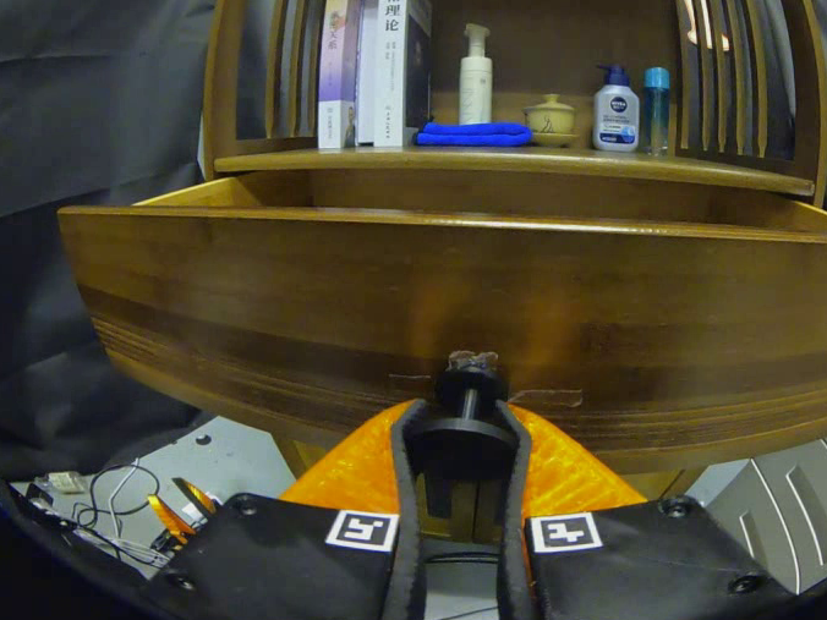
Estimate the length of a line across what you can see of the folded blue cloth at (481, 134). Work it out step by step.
Physical size ≈ 13.5 cm
Opposite edges: (417, 134), (532, 134)
Apparent size = 532 − 417 = 115 px
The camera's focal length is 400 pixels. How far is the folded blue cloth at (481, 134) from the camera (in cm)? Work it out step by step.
Depth = focal length × physical size ÷ apparent size = 400 × 13.5 ÷ 115 = 47.0 cm
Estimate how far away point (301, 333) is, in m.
0.154
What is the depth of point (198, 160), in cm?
77.9
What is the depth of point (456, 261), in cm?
13.7
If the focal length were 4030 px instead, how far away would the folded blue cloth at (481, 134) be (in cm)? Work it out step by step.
Depth = focal length × physical size ÷ apparent size = 4030 × 13.5 ÷ 115 = 473.1 cm
